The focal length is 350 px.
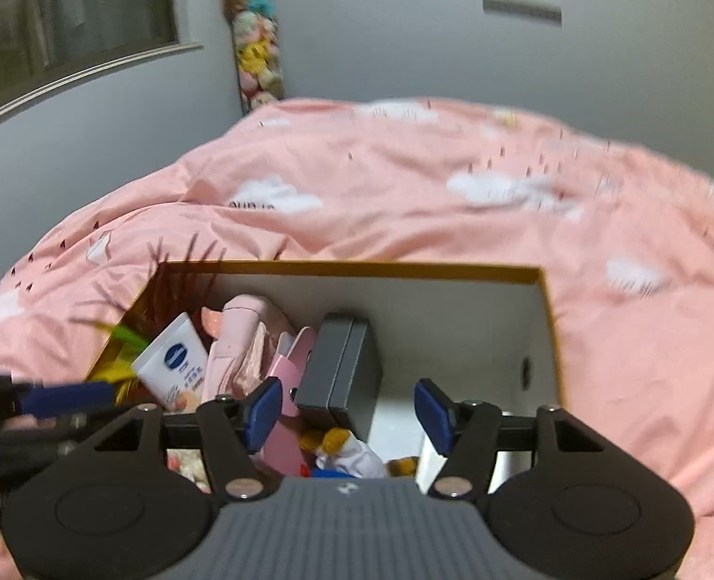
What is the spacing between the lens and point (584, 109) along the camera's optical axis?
1.492 meters

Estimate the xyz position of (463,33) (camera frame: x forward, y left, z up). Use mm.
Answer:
(1486, -579, 1381)

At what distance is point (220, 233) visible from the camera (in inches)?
17.91

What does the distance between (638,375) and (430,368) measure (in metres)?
0.175

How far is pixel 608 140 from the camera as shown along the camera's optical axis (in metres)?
1.530

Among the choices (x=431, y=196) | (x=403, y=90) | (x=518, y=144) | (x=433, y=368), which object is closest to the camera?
(x=433, y=368)

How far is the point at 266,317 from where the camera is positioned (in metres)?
0.258

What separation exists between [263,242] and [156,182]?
0.940 feet

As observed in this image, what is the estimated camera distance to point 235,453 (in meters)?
0.064

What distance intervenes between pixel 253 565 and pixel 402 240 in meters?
0.387

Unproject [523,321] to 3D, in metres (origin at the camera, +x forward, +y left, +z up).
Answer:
(0.221, -0.113, -0.020)

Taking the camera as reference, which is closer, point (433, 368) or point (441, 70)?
point (433, 368)

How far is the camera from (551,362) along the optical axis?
16.1cm

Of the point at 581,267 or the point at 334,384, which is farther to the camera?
the point at 581,267

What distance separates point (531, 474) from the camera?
5.7 centimetres

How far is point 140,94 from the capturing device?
1.260 metres

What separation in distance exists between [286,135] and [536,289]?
1.623 feet

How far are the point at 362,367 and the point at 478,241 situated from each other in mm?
250

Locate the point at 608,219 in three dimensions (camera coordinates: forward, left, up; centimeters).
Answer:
(50.1, -44.0, 12.6)

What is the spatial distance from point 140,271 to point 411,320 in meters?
0.303

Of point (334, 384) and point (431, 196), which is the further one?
point (431, 196)

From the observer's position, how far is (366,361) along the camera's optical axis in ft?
0.783

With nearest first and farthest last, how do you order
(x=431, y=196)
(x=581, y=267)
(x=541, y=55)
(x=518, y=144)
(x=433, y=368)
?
(x=433, y=368) < (x=581, y=267) < (x=431, y=196) < (x=518, y=144) < (x=541, y=55)
